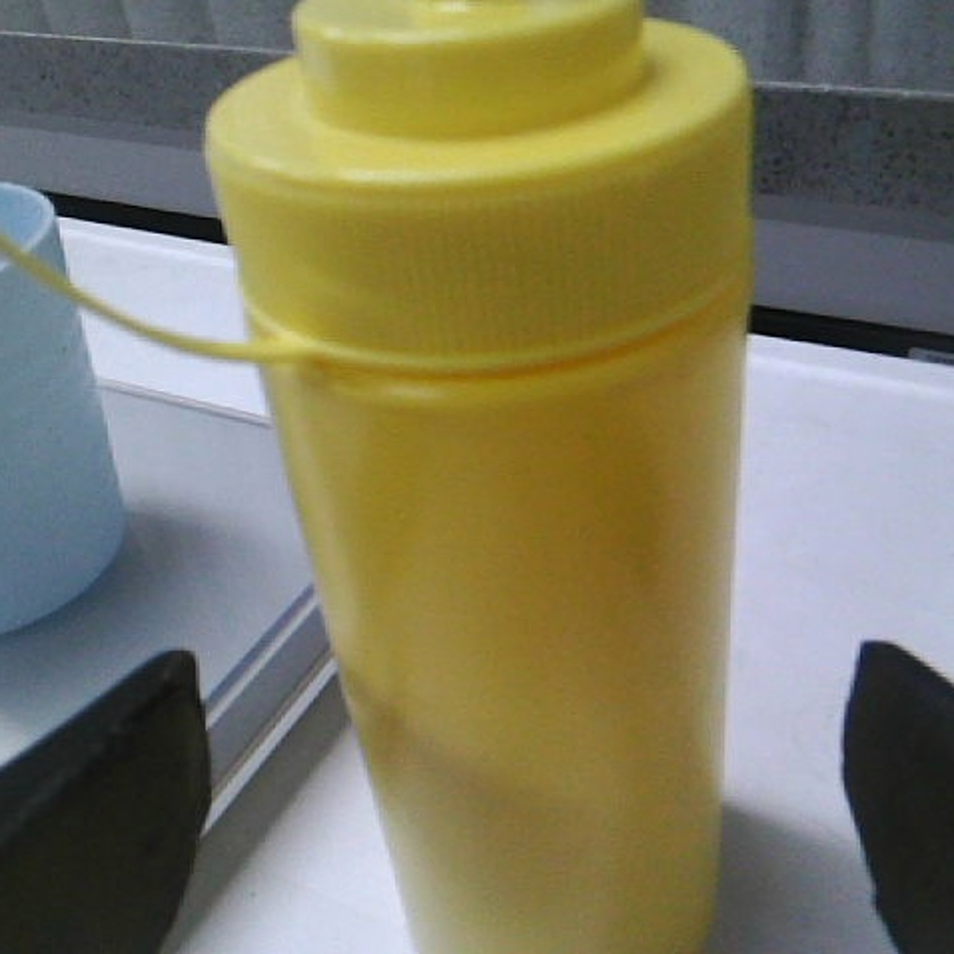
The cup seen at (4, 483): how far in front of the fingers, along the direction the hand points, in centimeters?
roughly 8.7 centimeters
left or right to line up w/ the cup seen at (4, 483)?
left
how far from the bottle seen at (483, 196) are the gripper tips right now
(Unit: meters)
roughly 0.062 meters
